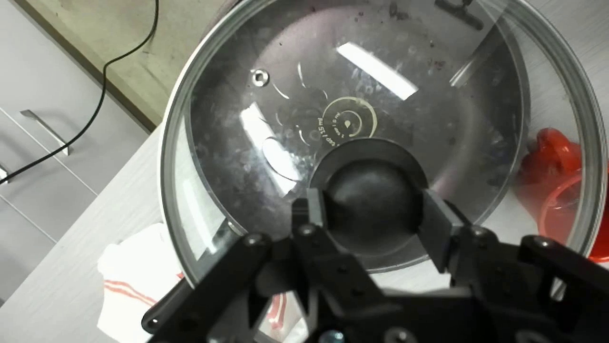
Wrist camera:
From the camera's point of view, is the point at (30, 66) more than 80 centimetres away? yes
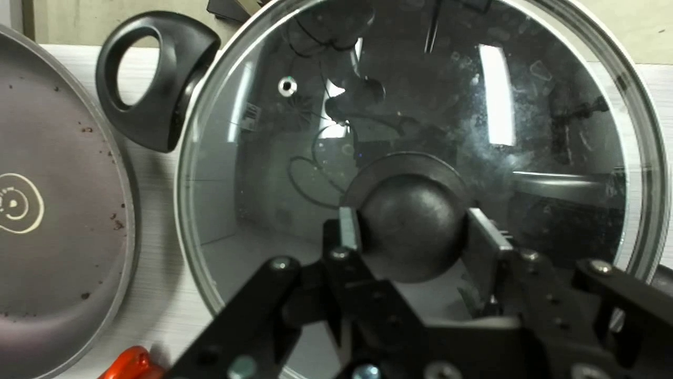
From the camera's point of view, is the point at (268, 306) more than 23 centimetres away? no
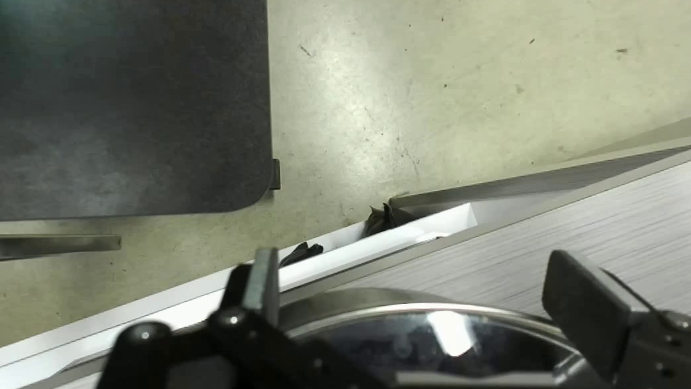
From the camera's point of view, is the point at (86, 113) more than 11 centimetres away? yes
